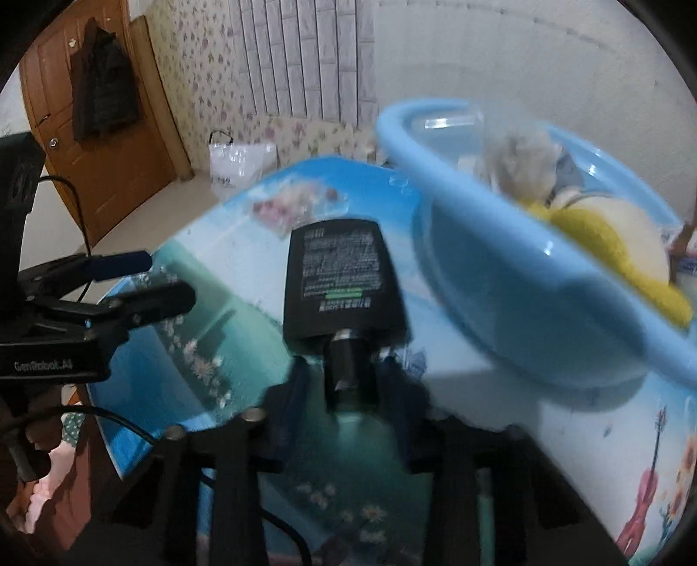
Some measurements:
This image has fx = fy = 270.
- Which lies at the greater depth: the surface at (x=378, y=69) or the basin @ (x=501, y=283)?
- Looks like the surface at (x=378, y=69).
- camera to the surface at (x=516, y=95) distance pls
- I'd say 37.2 centimeters.
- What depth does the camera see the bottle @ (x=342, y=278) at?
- It's 13.4 centimeters away.
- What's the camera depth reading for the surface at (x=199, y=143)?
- Roughly 131.8 centimeters.
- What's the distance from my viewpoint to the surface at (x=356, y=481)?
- Looks like 9.2 centimeters.
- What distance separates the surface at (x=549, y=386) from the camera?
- 10.8 centimeters from the camera.
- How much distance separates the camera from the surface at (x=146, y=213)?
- 146.5 centimeters or so.
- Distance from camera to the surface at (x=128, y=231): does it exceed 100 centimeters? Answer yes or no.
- Yes.
